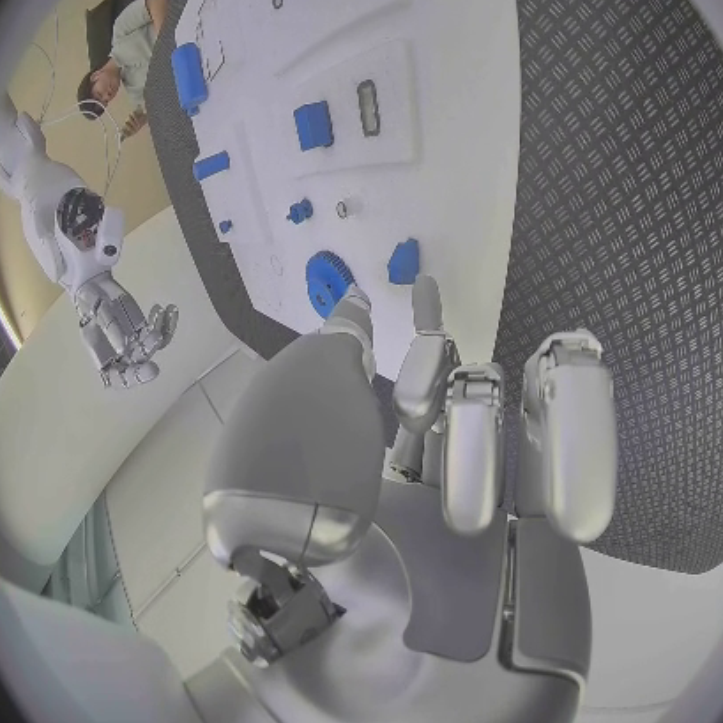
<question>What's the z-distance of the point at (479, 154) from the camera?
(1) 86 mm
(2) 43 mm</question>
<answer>1</answer>
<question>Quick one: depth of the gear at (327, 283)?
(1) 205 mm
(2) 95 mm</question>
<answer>1</answer>
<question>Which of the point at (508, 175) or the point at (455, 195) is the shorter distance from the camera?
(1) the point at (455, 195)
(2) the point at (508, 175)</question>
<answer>2</answer>
